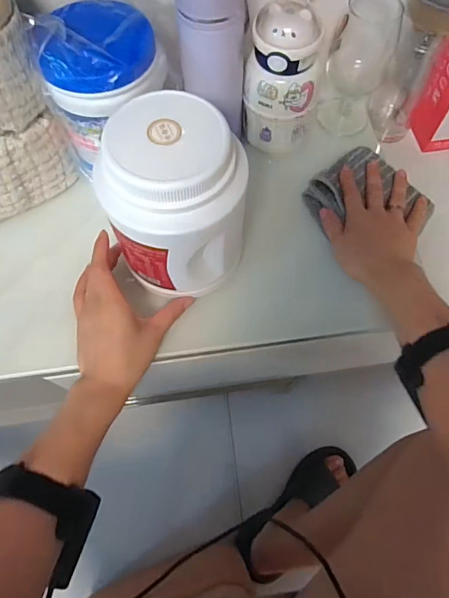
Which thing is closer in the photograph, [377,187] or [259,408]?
[377,187]

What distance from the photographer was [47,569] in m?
0.318

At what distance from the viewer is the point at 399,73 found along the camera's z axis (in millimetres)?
484

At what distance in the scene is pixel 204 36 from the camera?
1.262 ft

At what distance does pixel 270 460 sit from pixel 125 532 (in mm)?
279

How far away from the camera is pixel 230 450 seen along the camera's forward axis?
83.9 centimetres

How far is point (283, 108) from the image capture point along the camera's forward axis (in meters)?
0.456

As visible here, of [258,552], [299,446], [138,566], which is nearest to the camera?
[258,552]

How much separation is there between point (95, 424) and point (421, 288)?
315 millimetres

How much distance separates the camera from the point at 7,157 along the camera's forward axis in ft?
1.430

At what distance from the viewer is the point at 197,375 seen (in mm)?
744

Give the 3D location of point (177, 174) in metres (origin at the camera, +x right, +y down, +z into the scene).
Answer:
(-0.034, -0.092, 0.309)

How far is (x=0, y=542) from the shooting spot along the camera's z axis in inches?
11.36

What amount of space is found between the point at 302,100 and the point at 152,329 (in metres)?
0.292

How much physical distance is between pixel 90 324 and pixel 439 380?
306mm

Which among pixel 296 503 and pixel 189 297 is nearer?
pixel 189 297

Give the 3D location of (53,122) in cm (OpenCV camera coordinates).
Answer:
(-18.0, -18.7, 44.7)

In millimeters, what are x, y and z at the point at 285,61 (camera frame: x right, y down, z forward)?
(61, -236, 406)

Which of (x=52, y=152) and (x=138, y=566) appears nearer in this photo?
(x=52, y=152)

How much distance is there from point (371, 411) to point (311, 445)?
135mm

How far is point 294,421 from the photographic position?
871mm

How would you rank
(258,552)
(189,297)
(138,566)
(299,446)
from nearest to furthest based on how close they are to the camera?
(189,297) → (258,552) → (138,566) → (299,446)

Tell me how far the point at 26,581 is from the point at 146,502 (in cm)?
53.5
